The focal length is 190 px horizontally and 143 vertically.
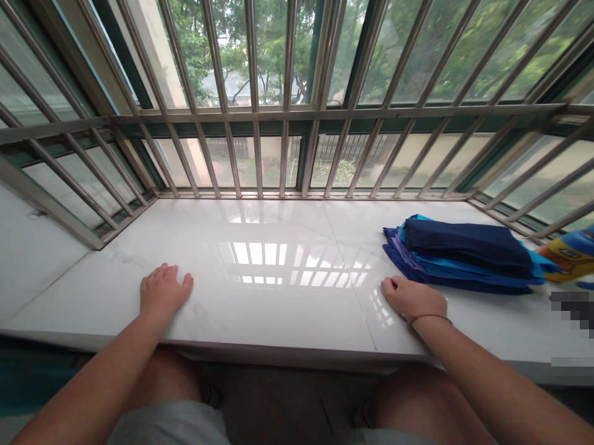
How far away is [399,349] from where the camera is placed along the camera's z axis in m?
0.431

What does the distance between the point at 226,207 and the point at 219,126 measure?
455mm

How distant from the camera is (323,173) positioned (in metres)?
4.562

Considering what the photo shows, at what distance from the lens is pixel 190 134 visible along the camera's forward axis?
0.645 meters

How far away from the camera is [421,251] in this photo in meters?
0.552

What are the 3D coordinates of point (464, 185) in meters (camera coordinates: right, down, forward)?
(0.742, -0.229, 1.017)

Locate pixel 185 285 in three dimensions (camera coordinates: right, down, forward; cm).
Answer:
(-28.9, 21.7, 46.3)

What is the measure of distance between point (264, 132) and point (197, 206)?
53.3cm

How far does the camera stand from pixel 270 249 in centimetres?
130.2

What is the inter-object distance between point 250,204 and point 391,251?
613 millimetres

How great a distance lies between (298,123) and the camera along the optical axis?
0.677 metres

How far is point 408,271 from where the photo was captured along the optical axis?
0.588 metres

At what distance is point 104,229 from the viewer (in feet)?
1.977

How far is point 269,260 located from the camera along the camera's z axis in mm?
1419

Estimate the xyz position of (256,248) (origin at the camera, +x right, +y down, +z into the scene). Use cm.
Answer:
(-28.7, 23.6, 130.0)
